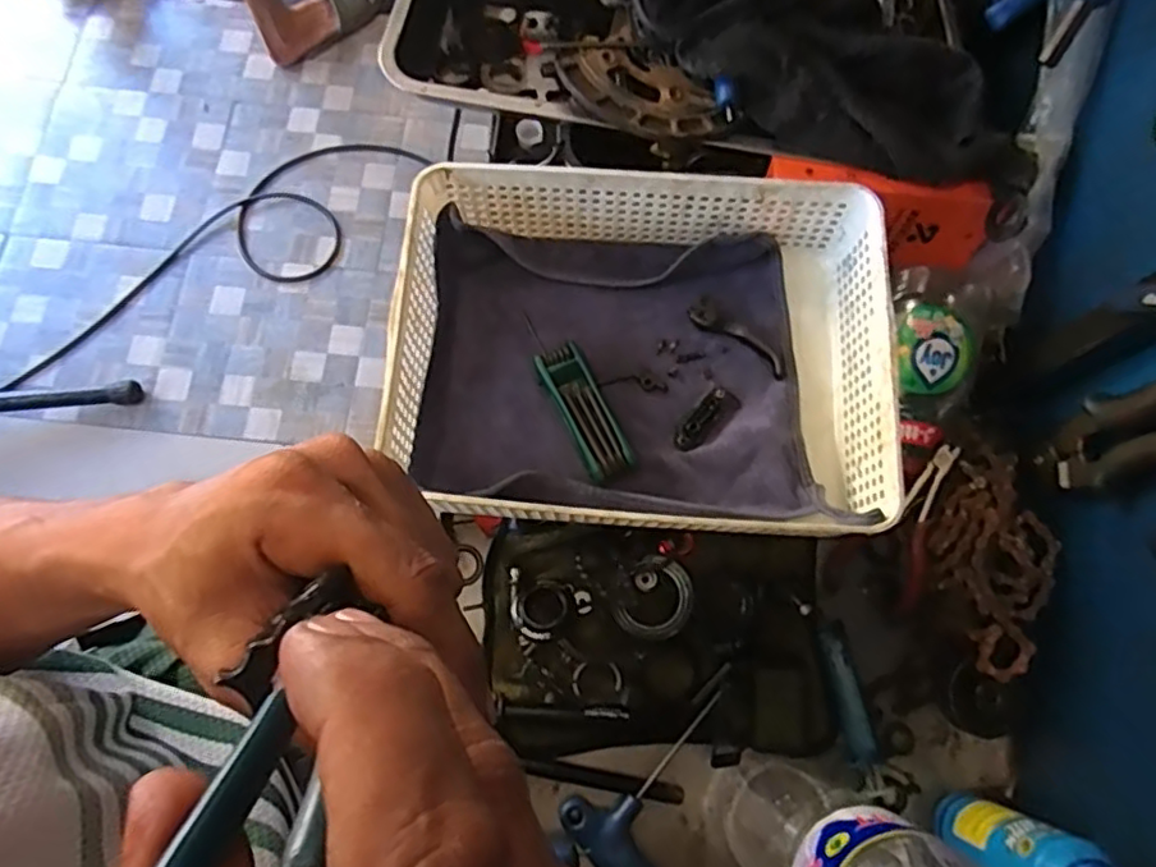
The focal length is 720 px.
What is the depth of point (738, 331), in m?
0.54
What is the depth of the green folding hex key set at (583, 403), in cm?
53.1
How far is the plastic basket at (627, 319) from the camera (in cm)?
51.5
